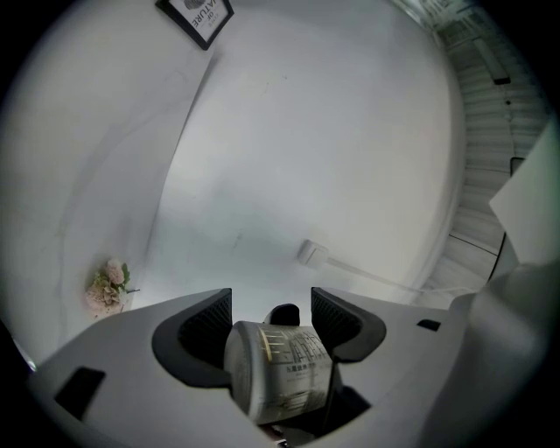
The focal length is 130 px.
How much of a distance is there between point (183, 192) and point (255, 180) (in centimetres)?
21.5

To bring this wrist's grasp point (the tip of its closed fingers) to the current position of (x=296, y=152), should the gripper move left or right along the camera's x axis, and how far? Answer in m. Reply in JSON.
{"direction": "right", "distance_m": 0.048}

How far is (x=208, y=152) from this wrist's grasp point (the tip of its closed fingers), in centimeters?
37.6

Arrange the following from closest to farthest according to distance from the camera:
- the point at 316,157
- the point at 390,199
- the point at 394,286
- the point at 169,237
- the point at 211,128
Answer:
the point at 211,128, the point at 169,237, the point at 316,157, the point at 390,199, the point at 394,286

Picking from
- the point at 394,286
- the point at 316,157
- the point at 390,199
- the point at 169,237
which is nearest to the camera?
the point at 169,237

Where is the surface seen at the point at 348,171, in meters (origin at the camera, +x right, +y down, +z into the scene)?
(0.319, -0.244, 0.549)

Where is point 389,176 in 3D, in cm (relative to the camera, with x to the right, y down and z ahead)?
(69.1, -30.3, 66.3)

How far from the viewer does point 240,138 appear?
327 mm

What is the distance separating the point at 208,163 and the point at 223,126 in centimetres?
10.9

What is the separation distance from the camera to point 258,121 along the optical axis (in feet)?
1.06

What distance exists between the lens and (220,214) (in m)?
0.40

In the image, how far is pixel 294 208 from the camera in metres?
0.51

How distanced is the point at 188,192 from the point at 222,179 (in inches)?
4.11

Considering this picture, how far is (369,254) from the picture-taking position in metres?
0.68

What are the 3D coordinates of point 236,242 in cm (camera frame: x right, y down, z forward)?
(-15.5, 6.6, 45.7)

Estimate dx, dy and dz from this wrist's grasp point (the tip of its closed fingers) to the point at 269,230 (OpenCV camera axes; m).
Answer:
(-0.045, -0.030, 0.384)

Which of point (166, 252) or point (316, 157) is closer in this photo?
point (166, 252)

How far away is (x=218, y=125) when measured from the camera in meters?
0.29

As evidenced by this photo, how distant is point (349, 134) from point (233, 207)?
56.9 cm

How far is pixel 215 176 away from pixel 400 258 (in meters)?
1.21

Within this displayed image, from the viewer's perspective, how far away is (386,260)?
2.349ft

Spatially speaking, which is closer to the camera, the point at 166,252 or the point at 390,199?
the point at 166,252

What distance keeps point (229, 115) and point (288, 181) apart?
0.27 meters

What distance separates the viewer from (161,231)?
326 millimetres

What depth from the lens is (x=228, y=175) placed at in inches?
14.09

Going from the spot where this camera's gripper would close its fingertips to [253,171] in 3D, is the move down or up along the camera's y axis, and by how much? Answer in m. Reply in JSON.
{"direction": "up", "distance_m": 0.214}

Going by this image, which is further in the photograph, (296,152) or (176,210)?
(296,152)
